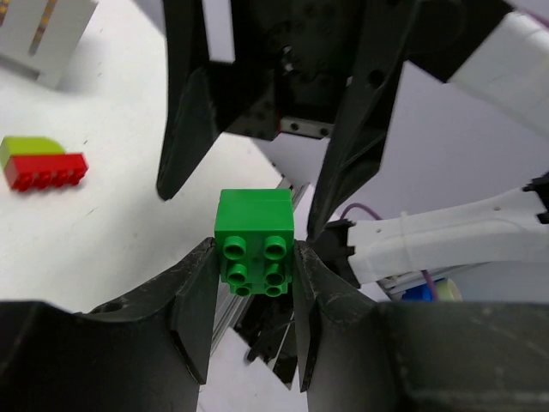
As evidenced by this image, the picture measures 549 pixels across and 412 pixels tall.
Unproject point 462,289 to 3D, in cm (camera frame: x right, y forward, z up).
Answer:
(41.2, 70.6, -17.0)

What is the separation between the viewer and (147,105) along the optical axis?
0.492 metres

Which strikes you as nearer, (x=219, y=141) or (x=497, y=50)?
(x=497, y=50)

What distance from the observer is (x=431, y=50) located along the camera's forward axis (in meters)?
0.216

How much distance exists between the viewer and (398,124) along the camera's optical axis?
59.5 cm

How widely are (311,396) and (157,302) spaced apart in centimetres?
4.3

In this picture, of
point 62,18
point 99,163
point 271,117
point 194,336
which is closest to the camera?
point 194,336

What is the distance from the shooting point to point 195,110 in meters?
0.194

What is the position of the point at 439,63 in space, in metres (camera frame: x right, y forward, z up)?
(0.119, 0.231, 0.101)

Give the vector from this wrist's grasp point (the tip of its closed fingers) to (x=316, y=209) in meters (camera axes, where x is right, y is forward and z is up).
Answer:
(0.028, 0.009, 0.017)

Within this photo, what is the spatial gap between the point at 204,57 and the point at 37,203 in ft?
0.801

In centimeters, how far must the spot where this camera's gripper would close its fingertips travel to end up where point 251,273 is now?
1.2

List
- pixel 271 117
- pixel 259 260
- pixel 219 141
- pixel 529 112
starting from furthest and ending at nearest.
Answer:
pixel 219 141 → pixel 529 112 → pixel 271 117 → pixel 259 260

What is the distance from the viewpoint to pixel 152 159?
0.453 meters

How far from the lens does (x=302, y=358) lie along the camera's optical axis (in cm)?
10.0

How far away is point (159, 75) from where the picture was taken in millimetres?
540

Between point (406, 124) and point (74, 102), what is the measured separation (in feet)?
1.690

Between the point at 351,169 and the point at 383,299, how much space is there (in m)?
0.605

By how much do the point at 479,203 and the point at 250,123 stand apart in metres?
0.272

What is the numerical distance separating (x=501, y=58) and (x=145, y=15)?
0.574 meters

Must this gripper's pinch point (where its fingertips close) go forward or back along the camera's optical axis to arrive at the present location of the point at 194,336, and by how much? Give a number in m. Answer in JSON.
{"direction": "back", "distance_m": 0.055}

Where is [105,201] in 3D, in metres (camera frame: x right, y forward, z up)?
(-0.183, 0.377, 0.009)

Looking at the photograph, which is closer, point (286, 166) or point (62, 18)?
point (62, 18)

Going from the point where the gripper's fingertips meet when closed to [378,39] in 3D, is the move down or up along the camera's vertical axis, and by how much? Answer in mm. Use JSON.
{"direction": "up", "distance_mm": 92}

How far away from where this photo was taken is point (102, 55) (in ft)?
1.553

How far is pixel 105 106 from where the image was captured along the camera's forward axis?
436mm
